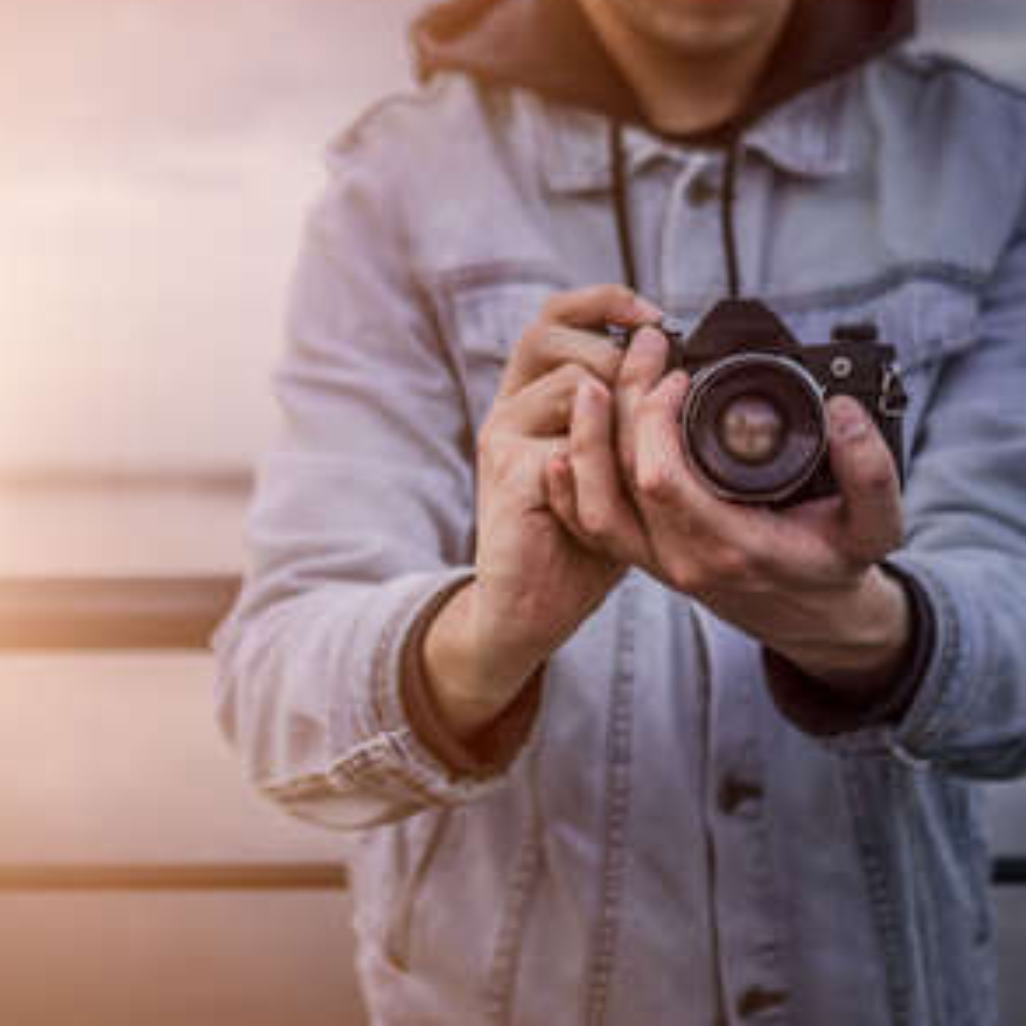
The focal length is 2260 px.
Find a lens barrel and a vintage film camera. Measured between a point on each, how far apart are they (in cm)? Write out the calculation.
Lens barrel: pixel (754, 425), depth ≈ 97.0 cm
Vintage film camera: pixel (775, 400), depth ≈ 98.8 cm
Difference across the image ≈ 1.6 cm
Depth difference = 98.8 − 97.0 = 1.8 cm
Straight-line distance = √(difference across the image² + depth difference²) = √(1.6² + 1.8²) = 2.4 cm
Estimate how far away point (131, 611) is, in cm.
137.7
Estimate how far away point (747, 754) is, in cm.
112.9
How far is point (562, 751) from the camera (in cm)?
112.9
